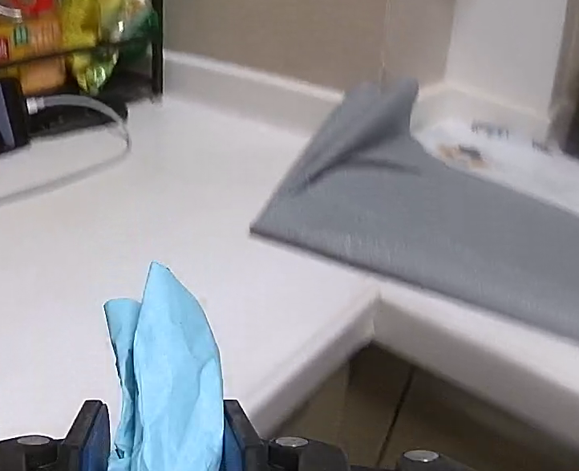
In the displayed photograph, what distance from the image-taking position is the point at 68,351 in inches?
12.65

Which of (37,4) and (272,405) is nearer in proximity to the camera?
(272,405)

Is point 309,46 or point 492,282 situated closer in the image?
point 492,282

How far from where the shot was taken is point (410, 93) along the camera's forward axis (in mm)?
626

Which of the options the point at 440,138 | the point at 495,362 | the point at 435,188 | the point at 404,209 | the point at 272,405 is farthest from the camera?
the point at 440,138

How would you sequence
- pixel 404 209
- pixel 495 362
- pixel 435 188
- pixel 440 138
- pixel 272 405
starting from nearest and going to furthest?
pixel 272 405, pixel 495 362, pixel 404 209, pixel 435 188, pixel 440 138

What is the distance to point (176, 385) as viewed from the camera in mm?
133

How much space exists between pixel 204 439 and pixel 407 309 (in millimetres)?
300

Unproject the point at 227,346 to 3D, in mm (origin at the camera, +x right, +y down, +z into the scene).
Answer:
(-36, 65, 348)

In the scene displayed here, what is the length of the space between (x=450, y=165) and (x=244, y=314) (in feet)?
1.194

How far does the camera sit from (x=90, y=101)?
2.095 feet

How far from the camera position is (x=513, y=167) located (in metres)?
0.677

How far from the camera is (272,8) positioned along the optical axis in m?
0.646

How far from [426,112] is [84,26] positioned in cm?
43.2

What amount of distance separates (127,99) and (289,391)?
0.499 metres

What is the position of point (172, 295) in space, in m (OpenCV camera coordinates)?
(-0.030, 0.015, 0.151)

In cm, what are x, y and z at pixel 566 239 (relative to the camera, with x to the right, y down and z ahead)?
(26.6, 0.0, 52.5)

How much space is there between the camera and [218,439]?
126mm

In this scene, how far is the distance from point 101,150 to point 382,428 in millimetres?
386

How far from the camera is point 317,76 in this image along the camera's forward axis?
0.653 m

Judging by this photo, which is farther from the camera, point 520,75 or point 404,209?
point 520,75

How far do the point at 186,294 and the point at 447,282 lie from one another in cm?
30.1

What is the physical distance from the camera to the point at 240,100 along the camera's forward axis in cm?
70.4
